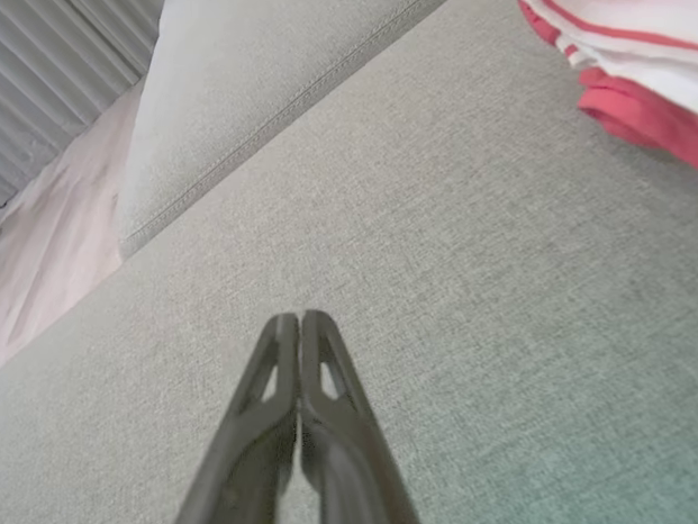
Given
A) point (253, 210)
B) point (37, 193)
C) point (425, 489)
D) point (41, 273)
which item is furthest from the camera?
point (37, 193)

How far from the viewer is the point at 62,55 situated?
10.783ft

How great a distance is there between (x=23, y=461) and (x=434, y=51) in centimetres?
32.2

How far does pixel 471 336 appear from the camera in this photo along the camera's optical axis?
17.3 centimetres

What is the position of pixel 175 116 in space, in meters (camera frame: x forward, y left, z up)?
(0.662, 0.209, 0.176)

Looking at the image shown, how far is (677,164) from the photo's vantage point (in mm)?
174

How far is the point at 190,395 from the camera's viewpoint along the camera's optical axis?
9.02 inches

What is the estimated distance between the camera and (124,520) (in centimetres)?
20.5

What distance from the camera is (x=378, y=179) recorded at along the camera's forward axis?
0.843 feet

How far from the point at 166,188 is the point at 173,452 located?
42.1cm

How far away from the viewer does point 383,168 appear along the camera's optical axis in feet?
0.85

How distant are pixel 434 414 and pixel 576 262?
61mm

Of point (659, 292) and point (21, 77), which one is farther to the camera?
point (21, 77)

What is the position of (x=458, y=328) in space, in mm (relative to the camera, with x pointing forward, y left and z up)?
(177, -34, -21)

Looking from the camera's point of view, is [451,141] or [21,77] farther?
[21,77]

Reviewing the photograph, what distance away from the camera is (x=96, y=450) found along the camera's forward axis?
0.24 meters

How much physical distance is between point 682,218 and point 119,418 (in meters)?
0.23

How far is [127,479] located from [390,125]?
0.677 feet

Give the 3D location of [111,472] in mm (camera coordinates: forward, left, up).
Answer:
(227, 102, -91)

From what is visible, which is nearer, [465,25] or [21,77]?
[465,25]

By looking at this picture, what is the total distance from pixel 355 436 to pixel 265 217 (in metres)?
0.23

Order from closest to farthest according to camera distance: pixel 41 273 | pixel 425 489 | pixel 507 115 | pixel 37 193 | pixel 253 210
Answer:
1. pixel 425 489
2. pixel 507 115
3. pixel 253 210
4. pixel 41 273
5. pixel 37 193

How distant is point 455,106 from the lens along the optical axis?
10.31 inches
